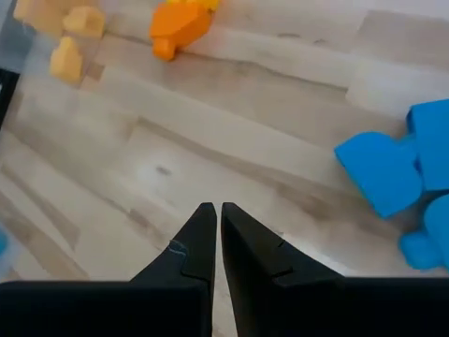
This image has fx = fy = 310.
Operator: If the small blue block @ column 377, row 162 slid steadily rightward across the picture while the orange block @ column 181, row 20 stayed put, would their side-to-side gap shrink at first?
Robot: No.
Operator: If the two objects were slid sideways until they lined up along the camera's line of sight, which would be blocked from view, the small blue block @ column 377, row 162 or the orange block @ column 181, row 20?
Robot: The orange block.
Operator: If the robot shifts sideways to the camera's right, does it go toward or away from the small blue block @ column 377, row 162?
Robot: Toward.
